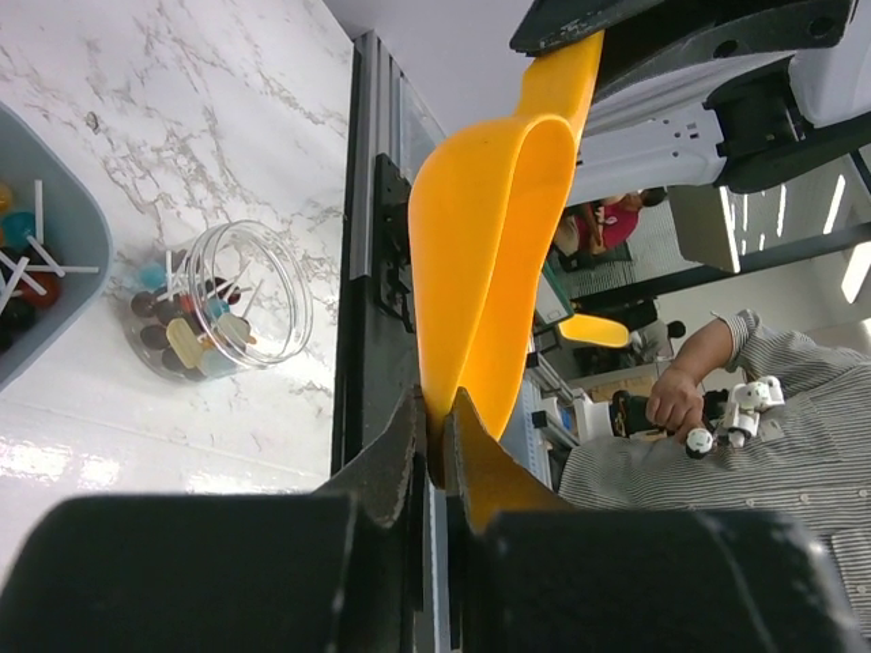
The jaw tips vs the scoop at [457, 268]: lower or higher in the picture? lower
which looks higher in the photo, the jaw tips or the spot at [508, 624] the jaw tips
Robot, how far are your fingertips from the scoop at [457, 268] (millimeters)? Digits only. 39
